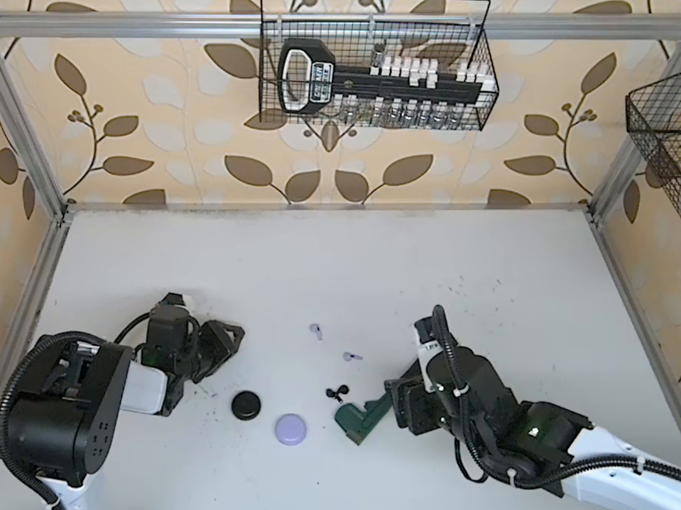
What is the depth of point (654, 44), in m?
0.973
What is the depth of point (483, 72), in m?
0.832
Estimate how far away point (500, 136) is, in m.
1.128
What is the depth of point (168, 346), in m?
0.795
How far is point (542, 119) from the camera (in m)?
1.092
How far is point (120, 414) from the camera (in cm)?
56.4
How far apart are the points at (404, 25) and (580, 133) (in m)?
0.445
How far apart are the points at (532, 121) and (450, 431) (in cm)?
69.2
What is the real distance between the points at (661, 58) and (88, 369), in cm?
105.5
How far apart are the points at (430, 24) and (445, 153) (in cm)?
30.3
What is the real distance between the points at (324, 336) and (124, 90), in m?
0.580
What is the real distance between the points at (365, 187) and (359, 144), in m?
0.121
